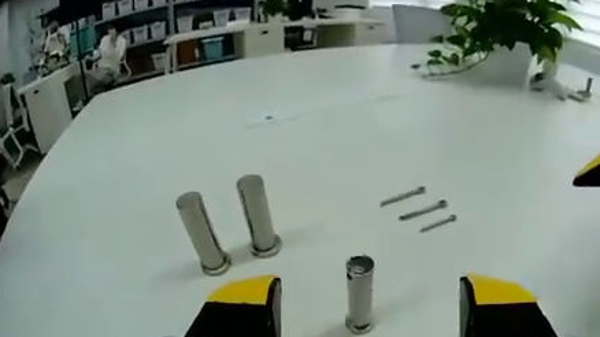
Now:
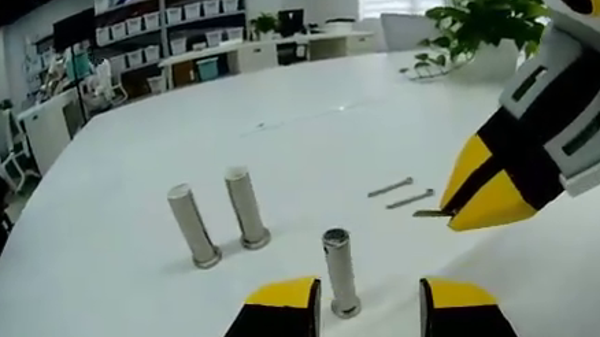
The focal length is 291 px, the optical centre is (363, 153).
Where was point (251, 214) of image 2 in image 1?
[263, 221]
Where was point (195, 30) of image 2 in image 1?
[202, 9]
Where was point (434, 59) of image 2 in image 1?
[448, 57]
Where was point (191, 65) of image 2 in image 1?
[196, 43]
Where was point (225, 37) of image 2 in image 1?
[232, 17]
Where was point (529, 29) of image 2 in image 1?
[543, 34]
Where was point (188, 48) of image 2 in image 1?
[194, 26]
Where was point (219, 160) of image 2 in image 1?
[226, 155]
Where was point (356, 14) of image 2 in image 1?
[366, 1]
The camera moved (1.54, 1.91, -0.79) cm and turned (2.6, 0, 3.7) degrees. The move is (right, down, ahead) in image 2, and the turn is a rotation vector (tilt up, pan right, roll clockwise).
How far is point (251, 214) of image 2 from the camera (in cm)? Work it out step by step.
In image 1: (263, 221)
Lens distortion: too large to triangulate
Estimated depth: about 20.1 cm
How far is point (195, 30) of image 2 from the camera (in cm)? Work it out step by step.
In image 1: (202, 9)
Lens distortion: too large to triangulate
Estimated depth: about 394.8 cm
